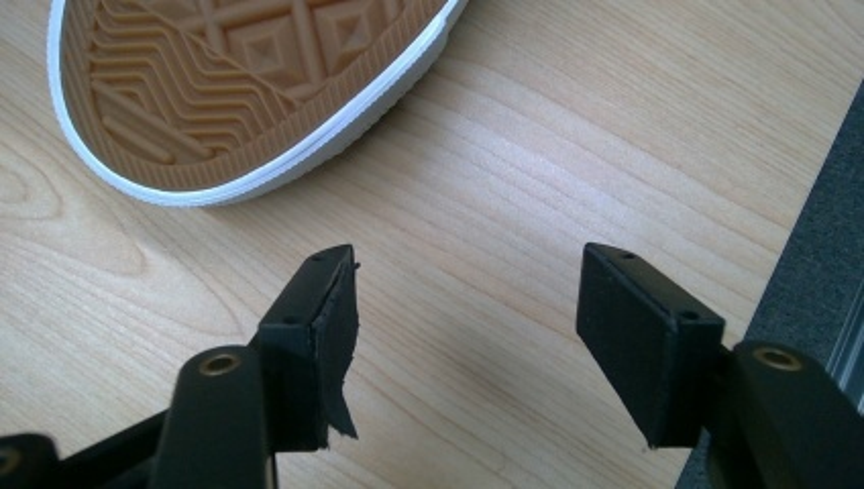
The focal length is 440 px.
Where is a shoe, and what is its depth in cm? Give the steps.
Position in the image: (217, 92)
Opposite edges: (54, 102), (394, 102)
Apparent span = 394 - 54 = 340 px
Physical span ~ 9.3 cm
Depth = focal length * physical span / apparent span = 440 * 9.3 / 340 = 12.0 cm
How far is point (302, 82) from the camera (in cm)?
11.9
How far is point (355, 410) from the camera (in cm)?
14.1
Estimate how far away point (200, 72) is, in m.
0.118
